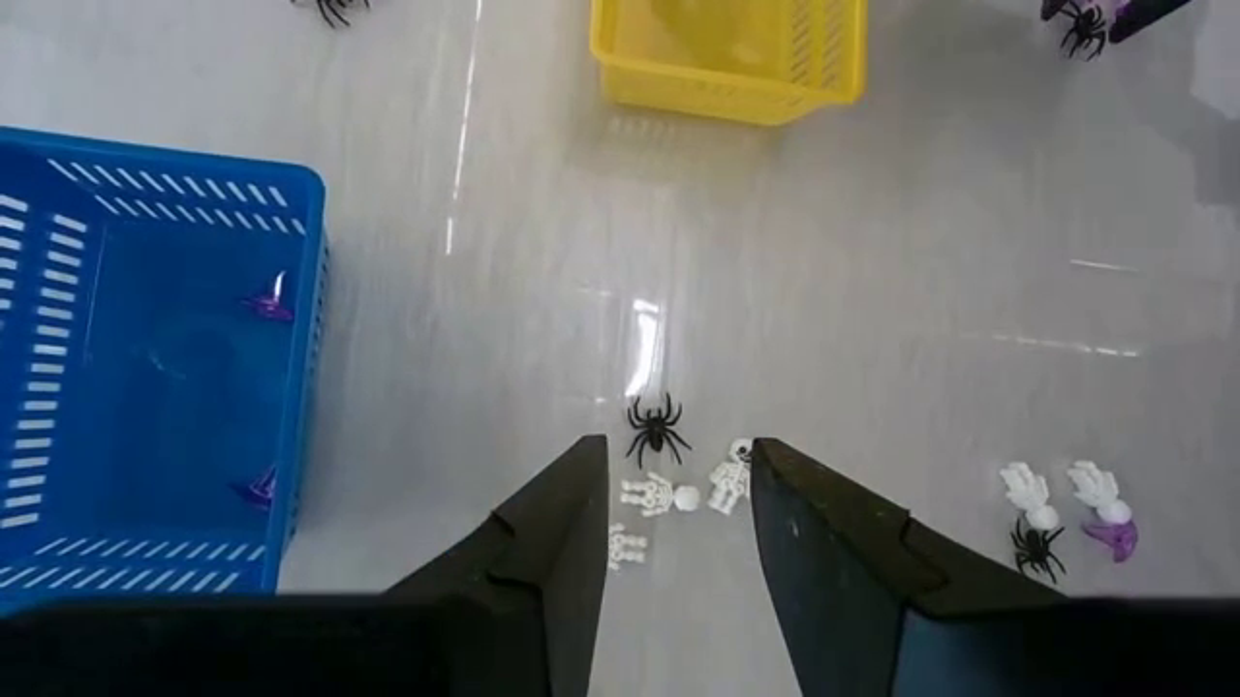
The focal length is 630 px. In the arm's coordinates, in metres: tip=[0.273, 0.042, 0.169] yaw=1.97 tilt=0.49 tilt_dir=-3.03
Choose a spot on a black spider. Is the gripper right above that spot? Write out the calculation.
Black spider: pixel (655, 424)
Spot straight below the gripper: (592, 444)
Error right in the picture ≈ 0.029 m
Error up in the picture ≈ 0.009 m
Picture right, in the arm's axes = (cos(yaw), sin(yaw)) = (cos(1.97), sin(1.97)) = (-0.389, 0.921)
Picture up, in the arm's axes = (-sin(yaw), cos(yaw)) = (-0.921, -0.389)
Move = error right × picture right + error up × picture up = 0.029 × (-0.389, 0.921) + 0.009 × (-0.921, -0.389) = (-0.020, 0.023) m
New position = tip + move = (0.273, 0.042) + (-0.020, 0.023) = (0.253, 0.065) m
Distance to move = √((-0.020)² + 0.023²) = 0.030 m
Lined up (within 0.02 m)? 0.030 ≥ 0.02, so no
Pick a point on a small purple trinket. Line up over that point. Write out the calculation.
Small purple trinket: pixel (264, 303)
Spot straight below the gripper: (592, 444)
Error right in the picture ≈ -0.137 m
Error up in the picture ≈ 0.060 m
Picture right, in the arm's axes = (cos(yaw), sin(yaw)) = (cos(1.97), sin(1.97)) = (-0.389, 0.921)
Picture up, in the arm's axes = (-sin(yaw), cos(yaw)) = (-0.921, -0.389)
Move = error right × picture right + error up × picture up = -0.137 × (-0.389, 0.921) + 0.060 × (-0.921, -0.389) = (-0.002, -0.150) m
New position = tip + move = (0.273, 0.042) + (-0.002, -0.150) = (0.271, -0.108) m
Distance to move = √((-0.002)² + (-0.150)²) = 0.150 m
Lined up already (within 0.02 m)? 0.150 ≥ 0.02, so no
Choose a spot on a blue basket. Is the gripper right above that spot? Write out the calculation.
Blue basket: pixel (157, 349)
Spot straight below the gripper: (592, 444)
Error right in the picture ≈ -0.177 m
Error up in the picture ≈ 0.040 m
Picture right, in the arm's axes = (cos(yaw), sin(yaw)) = (cos(1.97), sin(1.97)) = (-0.389, 0.921)
Picture up, in the arm's axes = (-sin(yaw), cos(yaw)) = (-0.921, -0.389)
Move = error right × picture right + error up × picture up = -0.177 × (-0.389, 0.921) + 0.040 × (-0.921, -0.389) = (0.032, -0.179) m
New position = tip + move = (0.273, 0.042) + (0.032, -0.179) = (0.305, -0.137) m
Distance to move = √(0.032² + (-0.179)²) = 0.182 m
Lined up (within 0.02 m)? 0.182 ≥ 0.02, so no
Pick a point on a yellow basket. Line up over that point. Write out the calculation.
Yellow basket: pixel (750, 60)
Spot straight below the gripper: (592, 444)
Error right in the picture ≈ 0.077 m
Error up in the picture ≈ 0.186 m
Picture right, in the arm's axes = (cos(yaw), sin(yaw)) = (cos(1.97), sin(1.97)) = (-0.389, 0.921)
Picture up, in the arm's axes = (-sin(yaw), cos(yaw)) = (-0.921, -0.389)
Move = error right × picture right + error up × picture up = 0.077 × (-0.389, 0.921) + 0.186 × (-0.921, -0.389) = (-0.201, -0.001) m
New position = tip + move = (0.273, 0.042) + (-0.201, -0.001) = (0.072, 0.041) m
Distance to move = √((-0.201)² + (-0.001)²) = 0.201 m
Lined up already (within 0.02 m)? 0.201 ≥ 0.02, so no
